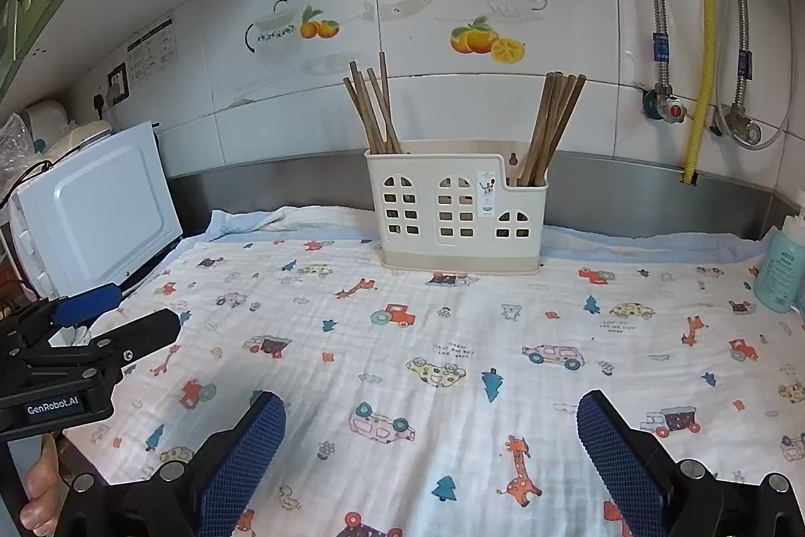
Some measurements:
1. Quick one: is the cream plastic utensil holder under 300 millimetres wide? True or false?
true
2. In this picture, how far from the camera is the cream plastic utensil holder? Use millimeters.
roughly 379 millimetres
